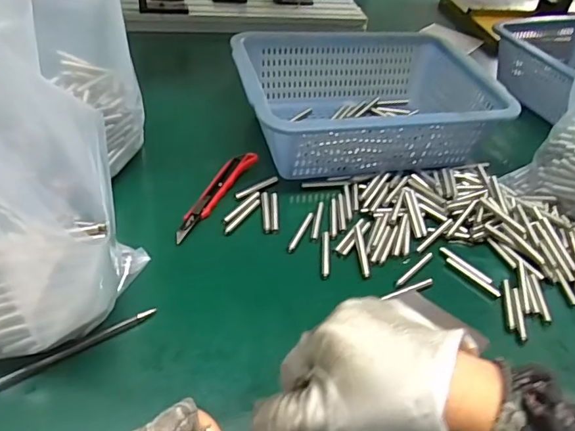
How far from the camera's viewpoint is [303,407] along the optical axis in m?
0.26

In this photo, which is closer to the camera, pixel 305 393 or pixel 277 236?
pixel 305 393

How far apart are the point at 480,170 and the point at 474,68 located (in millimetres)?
134

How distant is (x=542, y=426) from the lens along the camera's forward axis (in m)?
0.22

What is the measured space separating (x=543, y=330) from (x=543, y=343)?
0.049 ft

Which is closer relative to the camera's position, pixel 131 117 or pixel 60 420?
pixel 60 420

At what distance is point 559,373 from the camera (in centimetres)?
41.1

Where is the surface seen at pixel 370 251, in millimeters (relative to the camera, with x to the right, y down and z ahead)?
(81, 35, 490)

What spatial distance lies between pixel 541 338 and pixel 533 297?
0.141ft

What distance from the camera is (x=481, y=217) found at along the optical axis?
1.722 ft

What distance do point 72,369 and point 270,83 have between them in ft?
1.47

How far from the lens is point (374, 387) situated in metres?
0.25

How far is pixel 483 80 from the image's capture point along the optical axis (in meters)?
0.61

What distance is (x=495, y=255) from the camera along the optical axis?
509mm

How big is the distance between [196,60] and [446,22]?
22.12 inches

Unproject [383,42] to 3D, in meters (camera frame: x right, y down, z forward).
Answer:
(0.136, -0.245, 0.705)

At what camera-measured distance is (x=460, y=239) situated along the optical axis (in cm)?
52.2

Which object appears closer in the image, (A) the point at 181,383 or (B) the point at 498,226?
(A) the point at 181,383

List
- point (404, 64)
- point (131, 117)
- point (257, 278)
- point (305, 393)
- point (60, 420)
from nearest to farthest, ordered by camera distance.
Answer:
1. point (305, 393)
2. point (60, 420)
3. point (257, 278)
4. point (131, 117)
5. point (404, 64)

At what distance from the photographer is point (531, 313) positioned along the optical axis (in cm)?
45.0

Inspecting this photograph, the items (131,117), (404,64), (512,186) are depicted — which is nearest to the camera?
(131,117)

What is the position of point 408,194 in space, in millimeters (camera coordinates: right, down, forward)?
(133, -23, 547)

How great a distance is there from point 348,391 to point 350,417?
1.4 centimetres
